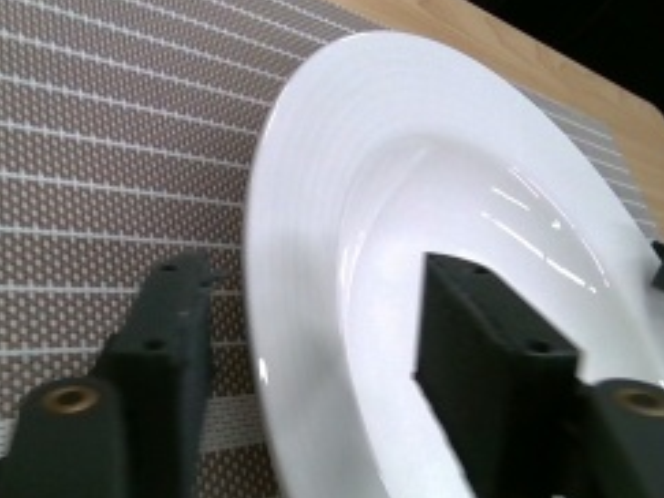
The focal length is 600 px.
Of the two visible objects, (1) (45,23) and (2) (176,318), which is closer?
(2) (176,318)

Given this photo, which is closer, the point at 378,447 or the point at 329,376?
the point at 329,376

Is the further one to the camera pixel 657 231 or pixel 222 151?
pixel 657 231

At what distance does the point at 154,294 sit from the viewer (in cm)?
8.0

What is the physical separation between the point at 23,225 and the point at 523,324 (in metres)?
0.10

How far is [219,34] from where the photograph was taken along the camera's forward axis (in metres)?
0.18

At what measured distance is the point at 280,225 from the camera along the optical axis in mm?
100

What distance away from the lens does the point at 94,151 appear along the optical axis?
0.13 meters

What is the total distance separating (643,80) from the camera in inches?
47.24

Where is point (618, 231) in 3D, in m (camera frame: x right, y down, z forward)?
(0.107, -0.006, 0.236)

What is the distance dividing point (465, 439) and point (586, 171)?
18.2 cm

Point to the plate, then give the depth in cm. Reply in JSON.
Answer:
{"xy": [449, 173], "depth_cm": 19.8}

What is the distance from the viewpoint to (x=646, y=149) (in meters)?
0.46

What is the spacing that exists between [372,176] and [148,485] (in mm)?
113

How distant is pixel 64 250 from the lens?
0.12 metres

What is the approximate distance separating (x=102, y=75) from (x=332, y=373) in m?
0.10

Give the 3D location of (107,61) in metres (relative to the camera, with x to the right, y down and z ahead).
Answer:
(-0.058, -0.048, 0.149)

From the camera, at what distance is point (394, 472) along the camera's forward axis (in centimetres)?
14.3
